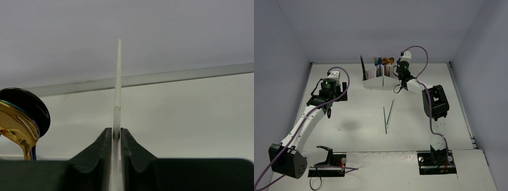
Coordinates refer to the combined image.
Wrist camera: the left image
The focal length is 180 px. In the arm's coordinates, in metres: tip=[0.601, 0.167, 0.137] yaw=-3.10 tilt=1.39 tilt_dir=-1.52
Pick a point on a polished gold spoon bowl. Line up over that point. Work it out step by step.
Polished gold spoon bowl: pixel (7, 119)
Spot straight below the gripper: (121, 166)
Offset right in the picture ≈ -0.065 m
Offset up in the picture ≈ -0.007 m (measured parallel to the ground, though from here the point appears above the landing spot)
Picture right, in the arm's axes = (cos(yaw), sin(yaw)) = (cos(-3.10), sin(-3.10)) = (-0.999, -0.042)
Picture up, in the arm's axes = (-sin(yaw), cos(yaw)) = (0.042, -0.999)
Move = offset right × picture right + offset up × picture up = -0.065 × (-0.999, -0.042) + (-0.007) × (0.042, -0.999) = (0.065, 0.010) m
New position = tip + move = (0.601, 0.167) + (0.065, 0.010) = (0.666, 0.177) m
Distance to move = √(0.065² + 0.010²) = 0.066 m
Lined up already (within 0.02 m)? 0.066 ≥ 0.02, so no
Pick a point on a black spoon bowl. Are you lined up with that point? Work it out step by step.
Black spoon bowl: pixel (27, 105)
Spot straight below the gripper: (121, 166)
Offset right in the picture ≈ -0.056 m
Offset up in the picture ≈ 0.003 m
Picture right, in the arm's axes = (cos(yaw), sin(yaw)) = (cos(-3.10), sin(-3.10)) = (-0.999, -0.042)
Picture up, in the arm's axes = (-sin(yaw), cos(yaw)) = (0.042, -0.999)
Move = offset right × picture right + offset up × picture up = -0.056 × (-0.999, -0.042) + 0.003 × (0.042, -0.999) = (0.056, -0.001) m
New position = tip + move = (0.601, 0.167) + (0.056, -0.001) = (0.657, 0.166) m
Distance to move = √(0.056² + (-0.001)²) = 0.056 m
Lined up (within 0.02 m)? 0.056 ≥ 0.02, so no
